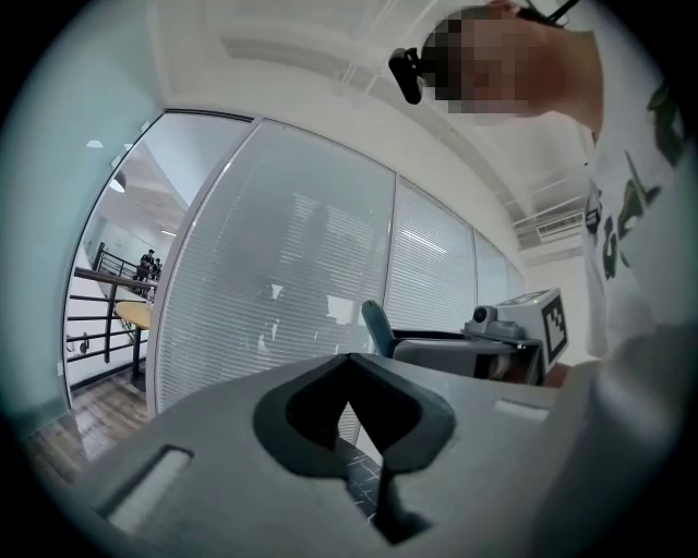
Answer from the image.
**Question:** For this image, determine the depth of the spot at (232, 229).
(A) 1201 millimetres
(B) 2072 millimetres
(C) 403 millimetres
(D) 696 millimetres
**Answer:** D

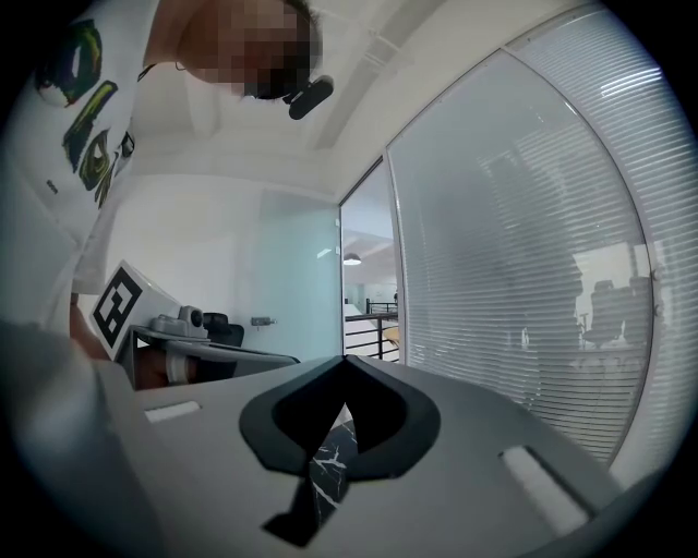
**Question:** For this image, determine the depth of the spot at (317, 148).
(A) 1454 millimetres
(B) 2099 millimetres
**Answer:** B

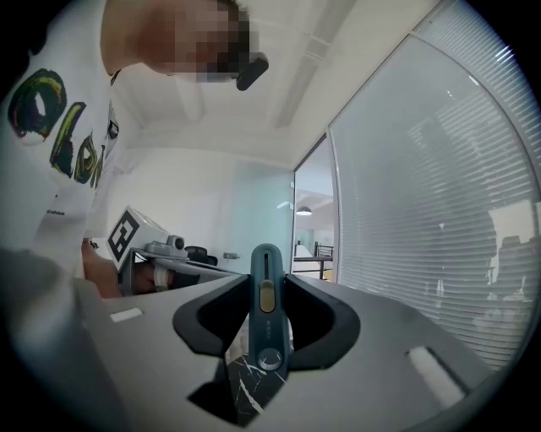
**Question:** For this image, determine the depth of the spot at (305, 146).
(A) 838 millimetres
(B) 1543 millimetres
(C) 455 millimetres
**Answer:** B

